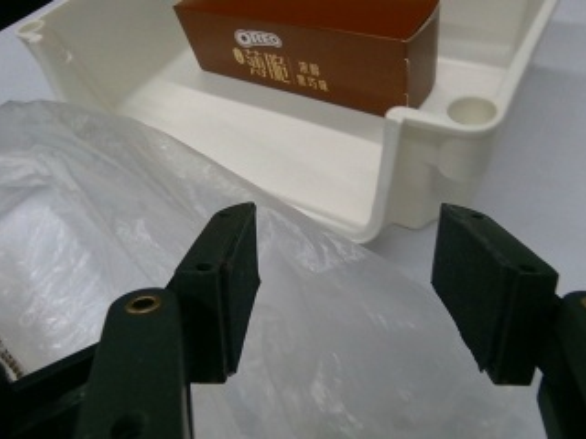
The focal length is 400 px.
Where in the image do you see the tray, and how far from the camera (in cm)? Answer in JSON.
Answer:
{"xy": [420, 156], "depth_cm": 14.6}

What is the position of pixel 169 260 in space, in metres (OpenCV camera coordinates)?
(-0.065, 0.022, 0.214)

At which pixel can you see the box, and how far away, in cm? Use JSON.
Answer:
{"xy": [310, 50], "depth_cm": 24.6}

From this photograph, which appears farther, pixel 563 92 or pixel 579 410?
pixel 563 92

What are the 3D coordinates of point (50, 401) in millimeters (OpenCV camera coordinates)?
(-40, 30, 67)

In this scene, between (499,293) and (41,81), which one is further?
(41,81)

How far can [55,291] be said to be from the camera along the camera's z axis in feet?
0.734

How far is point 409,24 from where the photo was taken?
0.693 ft

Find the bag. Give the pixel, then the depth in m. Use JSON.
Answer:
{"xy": [108, 238], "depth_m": 0.239}

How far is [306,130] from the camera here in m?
0.261

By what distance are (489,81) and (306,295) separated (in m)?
0.188

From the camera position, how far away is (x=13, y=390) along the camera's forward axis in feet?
0.208

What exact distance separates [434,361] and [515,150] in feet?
0.426

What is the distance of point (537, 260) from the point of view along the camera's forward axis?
0.073m

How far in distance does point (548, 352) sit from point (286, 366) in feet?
0.388

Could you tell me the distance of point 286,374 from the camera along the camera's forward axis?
0.554ft

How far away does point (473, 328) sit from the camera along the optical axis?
0.274 feet

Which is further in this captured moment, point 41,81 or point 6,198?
point 41,81

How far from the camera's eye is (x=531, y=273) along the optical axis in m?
0.068

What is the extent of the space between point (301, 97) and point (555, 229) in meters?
0.181
